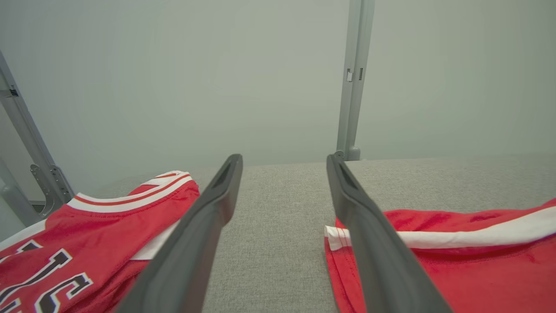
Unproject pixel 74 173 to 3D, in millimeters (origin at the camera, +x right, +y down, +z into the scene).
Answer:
(-712, 83, 710)

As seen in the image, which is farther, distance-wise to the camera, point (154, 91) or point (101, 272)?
point (154, 91)

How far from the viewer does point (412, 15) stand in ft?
1.85

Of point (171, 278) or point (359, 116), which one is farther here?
point (359, 116)

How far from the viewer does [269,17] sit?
0.54 m

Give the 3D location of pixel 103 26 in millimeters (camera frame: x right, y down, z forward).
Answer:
(-454, -320, 527)

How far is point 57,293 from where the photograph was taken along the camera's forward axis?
0.14 m

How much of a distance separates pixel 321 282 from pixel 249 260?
0.07 meters

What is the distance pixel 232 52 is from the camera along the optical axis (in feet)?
1.89

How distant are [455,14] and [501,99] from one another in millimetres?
339

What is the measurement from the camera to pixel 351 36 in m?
0.57

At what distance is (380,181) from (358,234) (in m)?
0.30

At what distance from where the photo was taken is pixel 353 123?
2.284ft

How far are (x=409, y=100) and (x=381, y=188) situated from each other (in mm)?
483

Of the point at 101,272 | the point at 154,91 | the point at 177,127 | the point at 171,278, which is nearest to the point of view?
the point at 171,278

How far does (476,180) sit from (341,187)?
0.39m

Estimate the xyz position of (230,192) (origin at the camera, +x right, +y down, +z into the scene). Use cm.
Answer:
(-1.8, 1.7, 8.2)

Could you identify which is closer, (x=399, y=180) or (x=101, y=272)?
(x=101, y=272)

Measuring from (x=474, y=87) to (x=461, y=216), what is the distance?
0.65 meters

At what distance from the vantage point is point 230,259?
0.22 metres

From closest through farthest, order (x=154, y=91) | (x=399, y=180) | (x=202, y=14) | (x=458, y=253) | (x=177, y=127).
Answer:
1. (x=458, y=253)
2. (x=399, y=180)
3. (x=202, y=14)
4. (x=154, y=91)
5. (x=177, y=127)

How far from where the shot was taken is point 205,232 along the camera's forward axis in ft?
0.21

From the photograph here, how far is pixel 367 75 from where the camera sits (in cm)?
63.1
